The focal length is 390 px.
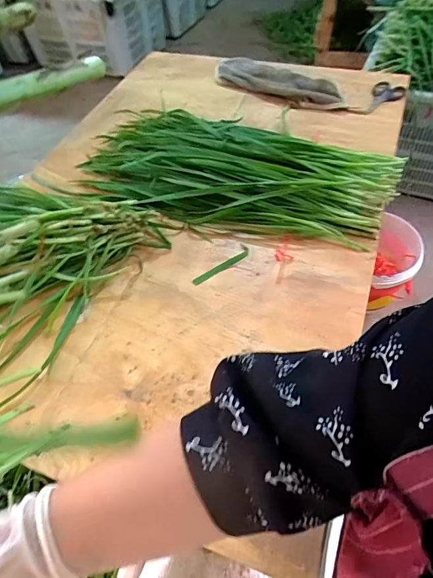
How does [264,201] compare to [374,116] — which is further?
[374,116]

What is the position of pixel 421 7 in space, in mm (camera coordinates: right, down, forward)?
(622, -854, 1190)

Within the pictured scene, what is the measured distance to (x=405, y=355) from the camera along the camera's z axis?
0.621 feet

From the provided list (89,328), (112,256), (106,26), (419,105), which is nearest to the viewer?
(89,328)

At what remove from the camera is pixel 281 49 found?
2.489 m

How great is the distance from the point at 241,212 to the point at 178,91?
426 millimetres

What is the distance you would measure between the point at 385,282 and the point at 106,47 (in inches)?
68.26

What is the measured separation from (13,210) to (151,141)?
27.2cm

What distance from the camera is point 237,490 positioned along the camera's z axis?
22.8 centimetres

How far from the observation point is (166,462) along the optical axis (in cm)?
24.8

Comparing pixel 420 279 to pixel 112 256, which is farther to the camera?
pixel 420 279

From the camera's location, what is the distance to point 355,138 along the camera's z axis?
75.4cm

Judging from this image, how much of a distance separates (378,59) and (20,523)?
1462 mm

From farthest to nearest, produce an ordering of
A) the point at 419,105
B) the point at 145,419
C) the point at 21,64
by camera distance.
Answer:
the point at 21,64 → the point at 419,105 → the point at 145,419

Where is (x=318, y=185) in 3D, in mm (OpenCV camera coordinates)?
(149, -150, 572)

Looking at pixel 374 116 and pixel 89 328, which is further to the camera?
pixel 374 116

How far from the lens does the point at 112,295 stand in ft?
1.741

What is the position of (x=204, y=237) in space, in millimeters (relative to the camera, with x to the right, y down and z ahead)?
(-18, -77, 588)

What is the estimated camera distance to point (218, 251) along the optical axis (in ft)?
1.860

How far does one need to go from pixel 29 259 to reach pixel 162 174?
24.7 cm

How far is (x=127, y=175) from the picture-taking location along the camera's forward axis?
2.185 feet

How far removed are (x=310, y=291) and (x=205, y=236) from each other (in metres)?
0.177

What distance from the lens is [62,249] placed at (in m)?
0.535
